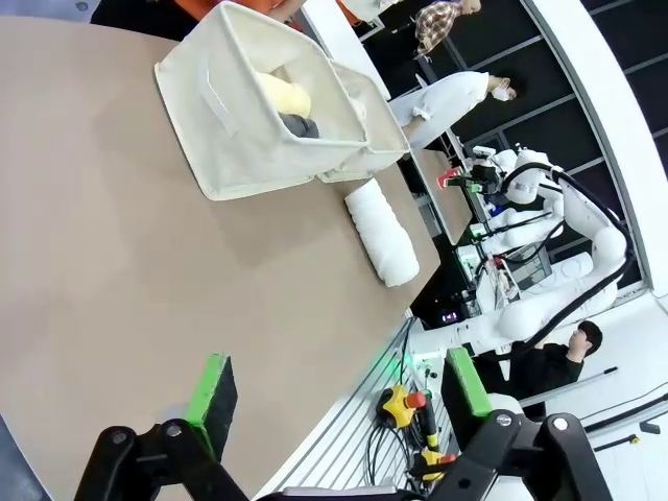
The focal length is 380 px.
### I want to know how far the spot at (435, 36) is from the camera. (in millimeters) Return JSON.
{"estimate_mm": 2685}

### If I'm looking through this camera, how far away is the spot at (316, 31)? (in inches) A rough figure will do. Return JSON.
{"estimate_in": 46}

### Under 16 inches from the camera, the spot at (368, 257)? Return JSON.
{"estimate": false}

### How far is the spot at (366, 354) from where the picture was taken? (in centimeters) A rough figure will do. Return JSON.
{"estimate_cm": 62}

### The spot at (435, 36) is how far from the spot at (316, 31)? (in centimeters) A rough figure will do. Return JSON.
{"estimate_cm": 204}

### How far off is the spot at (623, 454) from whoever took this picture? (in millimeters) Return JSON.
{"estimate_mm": 1789}

